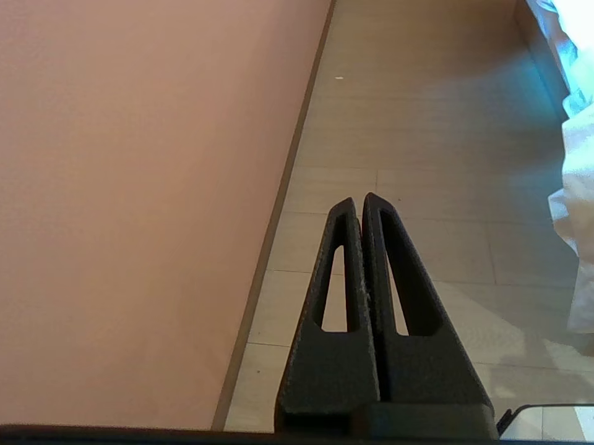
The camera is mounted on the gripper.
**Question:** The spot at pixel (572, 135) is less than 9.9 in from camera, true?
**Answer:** no

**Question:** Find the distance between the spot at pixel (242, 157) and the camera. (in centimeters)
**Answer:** 88.0 cm

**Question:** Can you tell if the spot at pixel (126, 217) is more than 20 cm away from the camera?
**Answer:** yes

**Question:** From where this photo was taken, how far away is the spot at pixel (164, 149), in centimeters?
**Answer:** 57.5 cm

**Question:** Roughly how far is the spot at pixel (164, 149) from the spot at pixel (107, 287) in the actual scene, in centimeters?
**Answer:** 20.6 cm

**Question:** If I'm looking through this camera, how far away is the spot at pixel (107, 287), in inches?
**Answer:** 18.6 in

